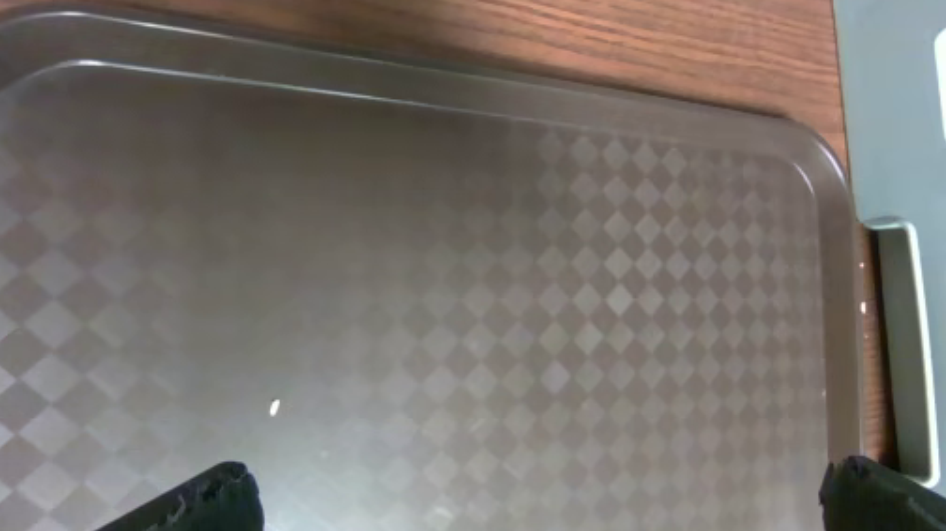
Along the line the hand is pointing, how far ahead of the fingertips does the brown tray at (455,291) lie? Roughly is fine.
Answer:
Roughly 16 centimetres.
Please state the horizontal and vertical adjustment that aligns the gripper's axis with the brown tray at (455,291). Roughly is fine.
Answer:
4 centimetres to the left; 5 centimetres down.
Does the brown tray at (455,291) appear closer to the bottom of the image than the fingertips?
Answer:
No.
